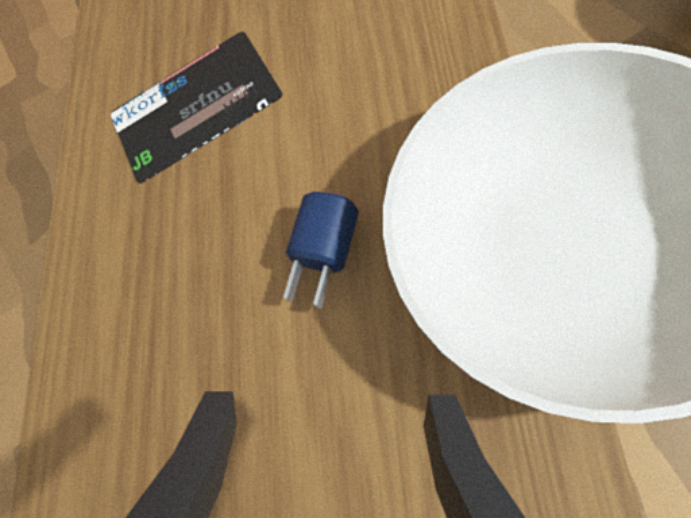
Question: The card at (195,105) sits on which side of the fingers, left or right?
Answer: left

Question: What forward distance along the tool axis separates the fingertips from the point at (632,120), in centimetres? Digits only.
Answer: 10.0

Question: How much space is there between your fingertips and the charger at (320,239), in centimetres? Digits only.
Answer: 8.8

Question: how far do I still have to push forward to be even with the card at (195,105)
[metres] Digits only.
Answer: 0.179

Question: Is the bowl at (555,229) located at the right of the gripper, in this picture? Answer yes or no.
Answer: Yes.

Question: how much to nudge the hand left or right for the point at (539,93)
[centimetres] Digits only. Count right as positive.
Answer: +7.7

